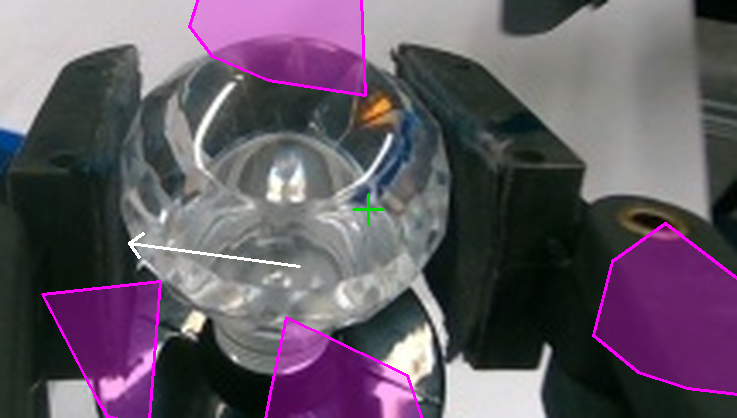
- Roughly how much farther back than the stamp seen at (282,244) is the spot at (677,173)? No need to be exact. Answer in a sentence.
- Along the optical axis, the spot at (677,173) is offset behind the stamp seen at (282,244) by 220 millimetres.
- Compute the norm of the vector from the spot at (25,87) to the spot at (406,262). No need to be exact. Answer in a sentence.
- The direct distance between the spot at (25,87) and the spot at (406,262) works out to 262 millimetres.
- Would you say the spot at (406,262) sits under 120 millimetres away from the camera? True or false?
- true
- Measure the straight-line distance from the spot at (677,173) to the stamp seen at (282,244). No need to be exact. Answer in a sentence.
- The 3D distance between the spot at (677,173) and the stamp seen at (282,244) comes to 253 millimetres.
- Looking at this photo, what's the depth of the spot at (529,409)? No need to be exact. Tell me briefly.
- The camera depth at the spot at (529,409) is 234 millimetres.
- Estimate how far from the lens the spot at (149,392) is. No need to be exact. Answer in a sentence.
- The camera sees the spot at (149,392) at a depth of 105 millimetres.
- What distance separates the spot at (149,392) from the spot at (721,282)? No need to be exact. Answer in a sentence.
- The Euclidean distance from the spot at (149,392) to the spot at (721,282) measures 73 millimetres.
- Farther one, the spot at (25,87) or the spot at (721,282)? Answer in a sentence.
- Of the spot at (25,87) and the spot at (721,282), the more remote from the camera is the spot at (25,87).
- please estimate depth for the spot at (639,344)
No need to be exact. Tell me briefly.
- The camera depth at the spot at (639,344) is 69 millimetres.
